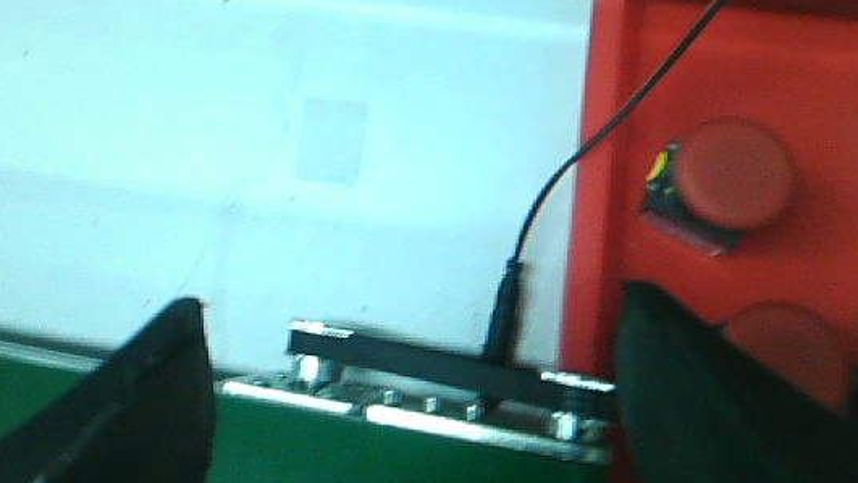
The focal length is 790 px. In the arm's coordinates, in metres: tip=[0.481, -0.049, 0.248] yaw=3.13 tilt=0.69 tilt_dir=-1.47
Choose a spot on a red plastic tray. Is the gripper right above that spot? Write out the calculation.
Red plastic tray: at (847, 73)
Spot straight below the gripper: (468, 379)
Gap right in the picture: about 0.161 m
Gap up in the picture: about 0.120 m
Picture right, in the arm's axes = (cos(yaw), sin(yaw)) = (cos(3.13), sin(3.13)) = (-1.000, 0.012)
Picture up, in the arm's axes = (-sin(yaw), cos(yaw)) = (-0.012, -1.000)
Move = gap right * picture right + gap up * picture up = 0.161 * (-1.000, 0.012) + 0.120 * (-0.012, -1.000) = (-0.162, -0.118) m
Target = tip + move = (0.481, -0.049) + (-0.162, -0.118) = (0.319, -0.167) m
Length of the move = sqrt((-0.162)^2 + (-0.118)^2) = 0.200 m
Lined up (within 0.02 m)? 0.200 >= 0.02, so no
